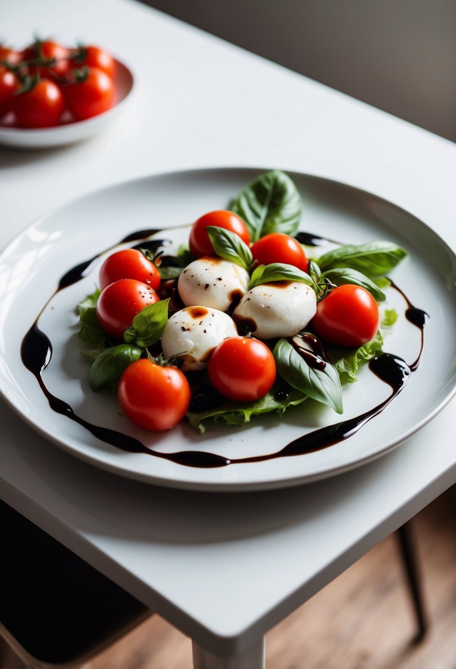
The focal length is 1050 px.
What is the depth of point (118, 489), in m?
0.484
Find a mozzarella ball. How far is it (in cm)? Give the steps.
Pixel: (276, 309)
Endpoints: (234, 319), (316, 300)
Size in the image = √((316 − 234)² + (319 − 300)²) = 84 px
True size ≈ 4.2 cm
Distance from the camera = focal length × true size ÷ size in the image = 1050 × 4.2 ÷ 84 = 52.5 cm
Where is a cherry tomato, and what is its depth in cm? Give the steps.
Pixel: (154, 395)
Endpoints: (122, 374), (185, 415)
Size in the image = √((185 − 122)² + (415 − 374)²) = 75 px
True size ≈ 3.4 cm
Distance from the camera = focal length × true size ÷ size in the image = 1050 × 3.4 ÷ 75 = 47.6 cm
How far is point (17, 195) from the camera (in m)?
0.694
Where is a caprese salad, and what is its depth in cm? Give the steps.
Pixel: (236, 315)
Endpoints: (83, 355), (405, 256)
Size in the image = √((405 − 83)² + (355 − 256)²) = 337 px
True size ≈ 16.7 cm
Distance from the camera = focal length × true size ÷ size in the image = 1050 × 16.7 ÷ 337 = 52.0 cm
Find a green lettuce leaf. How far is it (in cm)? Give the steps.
Pixel: (247, 409)
Endpoints: (189, 422), (306, 395)
Size in the image = √((306 − 189)² + (422 − 395)²) = 120 px
True size ≈ 5.6 cm
Distance from the camera = focal length × true size ÷ size in the image = 1050 × 5.6 ÷ 120 = 49.0 cm
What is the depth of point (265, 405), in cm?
49.7
